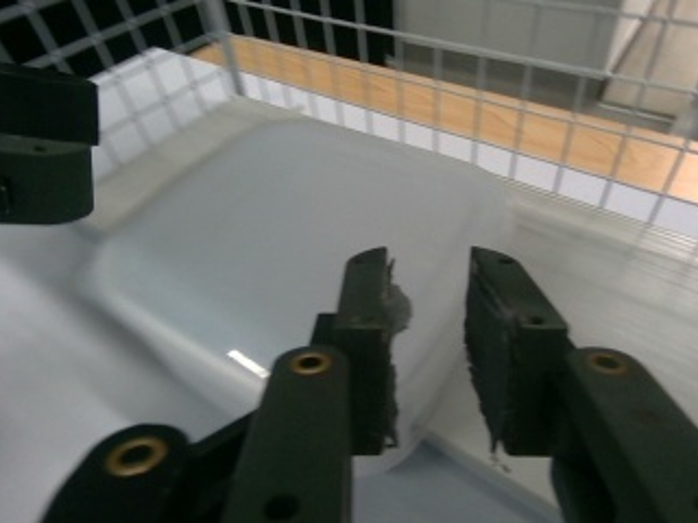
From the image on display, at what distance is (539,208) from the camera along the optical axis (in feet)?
0.82

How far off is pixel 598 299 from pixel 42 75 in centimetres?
23.3

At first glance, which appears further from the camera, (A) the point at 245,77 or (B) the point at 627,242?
(A) the point at 245,77

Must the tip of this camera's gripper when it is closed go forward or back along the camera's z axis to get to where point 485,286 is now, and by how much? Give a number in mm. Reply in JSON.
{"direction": "back", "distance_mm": 21}

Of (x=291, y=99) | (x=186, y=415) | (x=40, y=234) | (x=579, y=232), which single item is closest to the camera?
(x=186, y=415)

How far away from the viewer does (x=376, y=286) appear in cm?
8.9

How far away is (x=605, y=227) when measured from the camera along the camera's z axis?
0.772 ft

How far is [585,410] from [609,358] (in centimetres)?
1.2

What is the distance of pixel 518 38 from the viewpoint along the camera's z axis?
1.57 meters

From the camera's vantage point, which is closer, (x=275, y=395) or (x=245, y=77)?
(x=275, y=395)

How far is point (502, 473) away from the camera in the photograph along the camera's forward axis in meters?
0.16

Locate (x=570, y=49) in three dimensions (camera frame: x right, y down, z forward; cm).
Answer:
(71.2, -68.5, 146.2)

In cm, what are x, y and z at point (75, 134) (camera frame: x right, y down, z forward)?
(-9.8, -4.6, 17.9)

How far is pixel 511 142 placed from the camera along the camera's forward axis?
1.082 ft

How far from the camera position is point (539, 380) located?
0.07m

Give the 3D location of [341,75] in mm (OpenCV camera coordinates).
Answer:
(-6, -167, 425)

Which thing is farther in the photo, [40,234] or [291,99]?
[291,99]

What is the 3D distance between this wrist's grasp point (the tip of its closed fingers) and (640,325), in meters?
0.13

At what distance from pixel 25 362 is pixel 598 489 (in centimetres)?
26.4

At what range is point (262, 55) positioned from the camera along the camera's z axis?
456 millimetres

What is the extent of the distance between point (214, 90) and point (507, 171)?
0.858 ft

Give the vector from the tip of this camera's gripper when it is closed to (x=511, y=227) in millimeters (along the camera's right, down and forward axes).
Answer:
(66, -24, 130)

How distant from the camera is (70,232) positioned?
1.011 ft

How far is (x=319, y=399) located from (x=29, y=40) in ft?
2.71

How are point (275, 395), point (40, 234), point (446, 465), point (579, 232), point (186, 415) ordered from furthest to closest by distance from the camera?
point (40, 234) > point (579, 232) > point (186, 415) > point (446, 465) > point (275, 395)

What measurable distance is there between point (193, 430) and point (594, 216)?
221 mm

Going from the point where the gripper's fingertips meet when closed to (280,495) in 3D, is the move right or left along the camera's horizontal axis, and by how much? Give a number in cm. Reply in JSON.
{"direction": "left", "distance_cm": 2.5}
